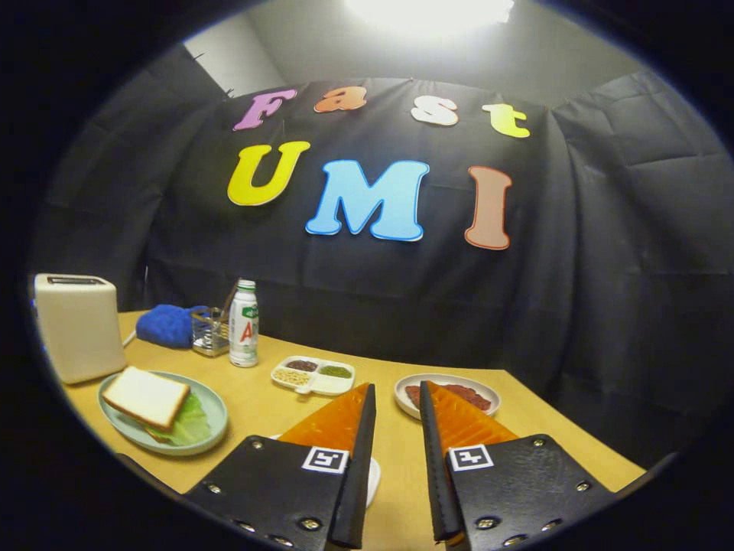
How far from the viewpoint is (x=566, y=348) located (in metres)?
0.58

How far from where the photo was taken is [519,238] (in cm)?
69.2

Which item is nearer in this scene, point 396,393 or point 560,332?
point 396,393

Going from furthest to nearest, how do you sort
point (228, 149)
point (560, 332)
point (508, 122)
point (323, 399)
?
point (228, 149)
point (508, 122)
point (560, 332)
point (323, 399)

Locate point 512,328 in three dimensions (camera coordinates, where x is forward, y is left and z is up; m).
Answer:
(0.699, -0.469, -0.198)

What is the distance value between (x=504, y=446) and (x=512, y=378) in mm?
633

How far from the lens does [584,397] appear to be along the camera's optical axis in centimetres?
44.2

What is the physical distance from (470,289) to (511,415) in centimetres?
44.9

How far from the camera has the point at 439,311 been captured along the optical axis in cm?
70.3

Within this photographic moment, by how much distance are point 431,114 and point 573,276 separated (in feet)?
2.84

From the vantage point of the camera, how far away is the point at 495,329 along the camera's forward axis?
2.242ft

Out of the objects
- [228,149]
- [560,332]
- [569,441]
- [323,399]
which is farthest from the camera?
[228,149]

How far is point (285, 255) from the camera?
30.24 inches

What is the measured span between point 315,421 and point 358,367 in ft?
1.71

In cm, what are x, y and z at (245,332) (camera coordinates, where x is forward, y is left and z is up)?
(47.1, 26.0, -13.2)

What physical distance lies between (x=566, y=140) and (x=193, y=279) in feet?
5.45

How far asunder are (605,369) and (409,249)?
73.3 cm

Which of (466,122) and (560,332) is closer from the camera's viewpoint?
(560,332)

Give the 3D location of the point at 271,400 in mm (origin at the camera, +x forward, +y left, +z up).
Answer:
(354, 172, -237)

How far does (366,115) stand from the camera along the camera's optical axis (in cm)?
80.1

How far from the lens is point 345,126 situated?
804mm

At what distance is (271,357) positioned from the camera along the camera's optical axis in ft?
1.85

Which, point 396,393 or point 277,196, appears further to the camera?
point 277,196
